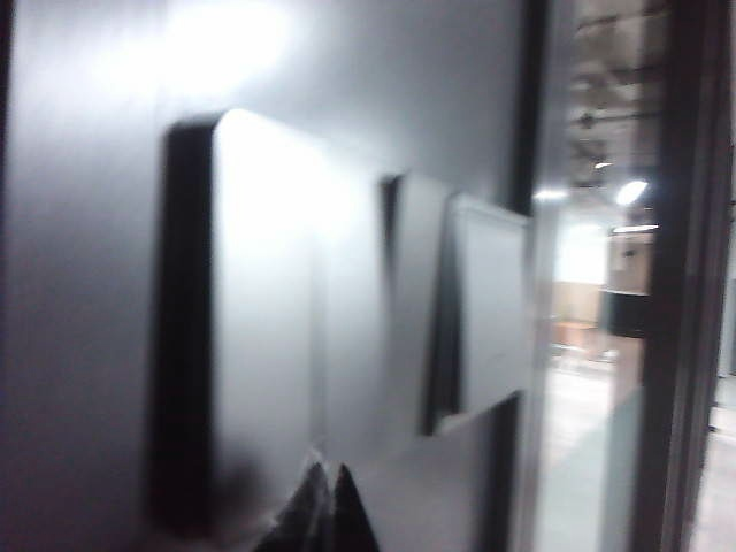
Q: Tell me the distance from the viewpoint to the surface at column 1, row 247.
A: 0.111 m
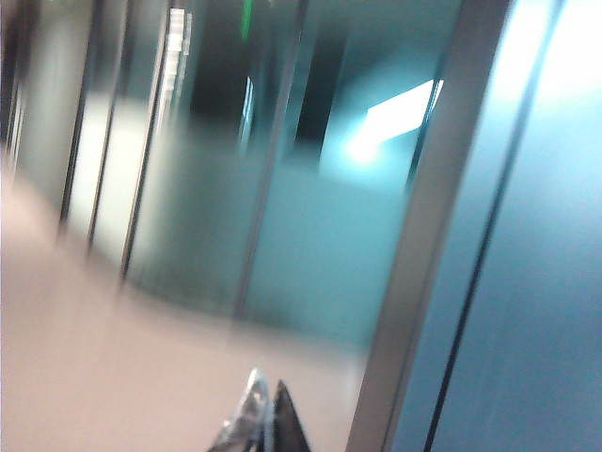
Q: Tell me the distance from the viewpoint to the surface at column 301, row 399.
A: 2.066 m
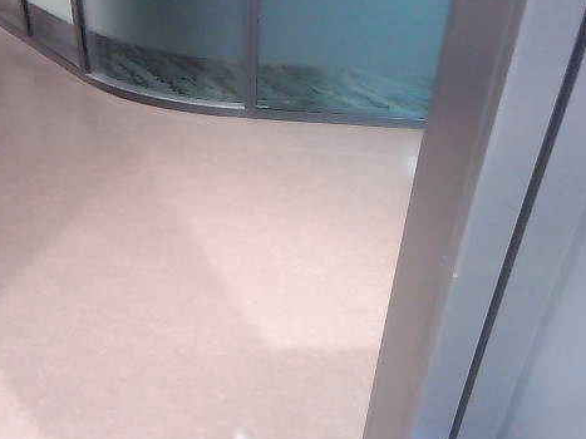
Q: Tell me the distance from the viewpoint to the pinkish floor near column 132, row 271.
A: 1.584 m
